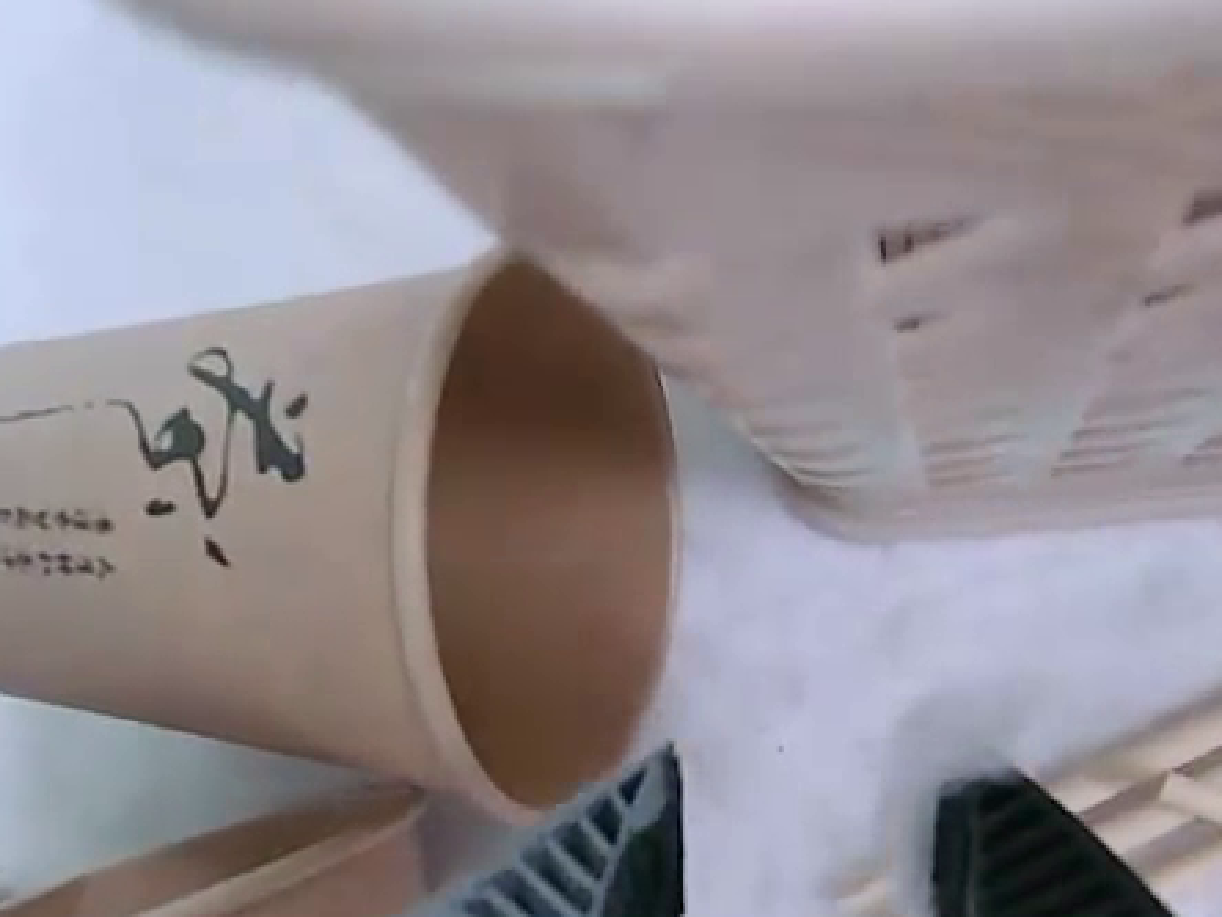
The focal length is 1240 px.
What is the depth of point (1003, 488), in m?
0.185
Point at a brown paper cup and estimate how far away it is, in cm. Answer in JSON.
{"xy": [353, 527], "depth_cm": 12.8}
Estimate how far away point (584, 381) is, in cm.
17.8
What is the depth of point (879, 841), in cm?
18.7
